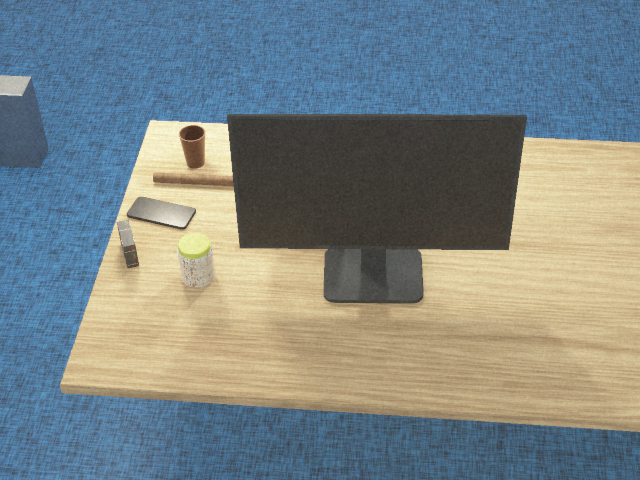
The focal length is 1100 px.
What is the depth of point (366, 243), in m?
2.397
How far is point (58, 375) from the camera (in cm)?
328.6
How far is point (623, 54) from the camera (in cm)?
442.9
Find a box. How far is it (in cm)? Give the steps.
Pixel: (128, 243)
Edges: (122, 221), (133, 266)
Size in pixels = sqrt((133 - 122)^2 + (266 - 221)^2) = 46 px
Actual size: about 10.6 cm
Distance = focal length * actual size / size in pixels = 1100 * 10.6 / 46 = 253.5 cm
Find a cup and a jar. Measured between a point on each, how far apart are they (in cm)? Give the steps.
Cup: pixel (193, 145), depth: about 269.4 cm
Jar: pixel (196, 260), depth: about 239.6 cm
Gap in the image plane: about 27.8 cm
Depth gap = 269.4 - 239.6 = 29.8 cm
Distance = sqrt(gap in the image plane^2 + depth gap^2) = sqrt(27.8^2 + 29.8^2) = 40.8 cm
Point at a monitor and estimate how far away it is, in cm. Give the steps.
Pixel: (375, 191)
Edges: (236, 209), (514, 209)
Size in pixels = 514 - 236 = 278 px
Actual size: about 58.5 cm
Distance = focal length * actual size / size in pixels = 1100 * 58.5 / 278 = 231.5 cm
